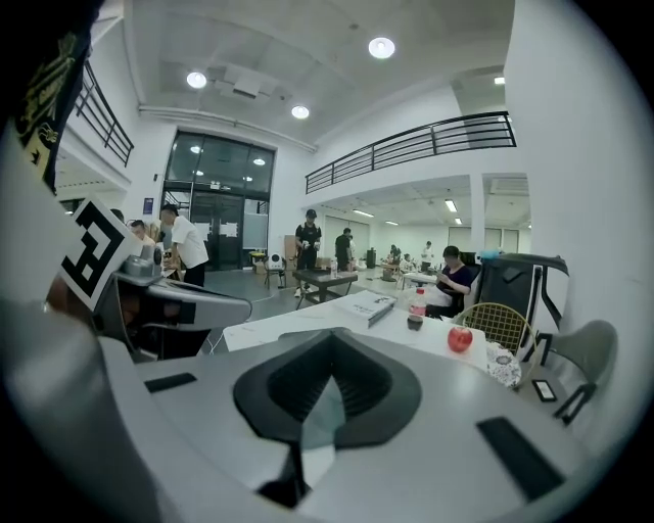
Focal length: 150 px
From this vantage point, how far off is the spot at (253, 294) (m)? 2.890 metres.
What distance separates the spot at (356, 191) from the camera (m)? 3.854 metres.
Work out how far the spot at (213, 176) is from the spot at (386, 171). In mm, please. 5210 millimetres.
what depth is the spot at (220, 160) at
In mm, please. 3984 millimetres.
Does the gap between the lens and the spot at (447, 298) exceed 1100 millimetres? Yes.
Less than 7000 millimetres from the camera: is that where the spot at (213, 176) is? Yes.
